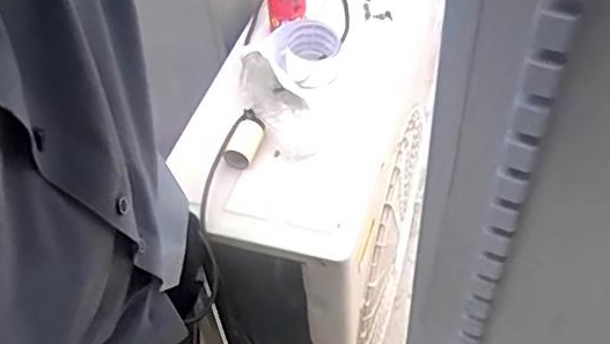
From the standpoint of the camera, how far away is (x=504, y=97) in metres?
0.381

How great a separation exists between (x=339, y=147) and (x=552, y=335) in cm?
40.4

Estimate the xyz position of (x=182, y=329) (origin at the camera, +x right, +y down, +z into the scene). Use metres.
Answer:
(-0.106, 0.136, 0.562)

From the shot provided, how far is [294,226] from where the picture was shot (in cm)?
85.5

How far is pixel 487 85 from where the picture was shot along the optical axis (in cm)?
38.6

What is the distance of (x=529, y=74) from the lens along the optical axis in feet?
1.166

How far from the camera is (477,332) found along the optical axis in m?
0.581

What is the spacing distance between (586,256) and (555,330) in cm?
9.9

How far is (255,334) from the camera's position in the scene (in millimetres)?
1107

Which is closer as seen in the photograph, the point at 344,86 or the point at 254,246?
the point at 254,246

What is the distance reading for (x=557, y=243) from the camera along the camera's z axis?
638 millimetres

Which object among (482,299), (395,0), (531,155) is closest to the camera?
(531,155)

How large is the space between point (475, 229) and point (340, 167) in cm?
45.6

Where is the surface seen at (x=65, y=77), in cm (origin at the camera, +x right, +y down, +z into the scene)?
(-11.4, -4.5, 30.8)

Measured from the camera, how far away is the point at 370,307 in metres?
1.033

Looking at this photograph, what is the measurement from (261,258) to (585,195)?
0.446 m

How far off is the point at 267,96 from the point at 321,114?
8.6cm

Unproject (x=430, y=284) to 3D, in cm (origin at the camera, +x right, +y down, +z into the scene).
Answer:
(11.2, 10.0, 58.1)

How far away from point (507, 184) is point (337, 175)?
50.2cm

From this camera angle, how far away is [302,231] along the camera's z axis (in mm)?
848

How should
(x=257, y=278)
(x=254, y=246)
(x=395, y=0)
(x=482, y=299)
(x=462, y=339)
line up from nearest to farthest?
1. (x=482, y=299)
2. (x=462, y=339)
3. (x=254, y=246)
4. (x=257, y=278)
5. (x=395, y=0)

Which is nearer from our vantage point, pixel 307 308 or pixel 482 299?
pixel 482 299

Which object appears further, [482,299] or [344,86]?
[344,86]
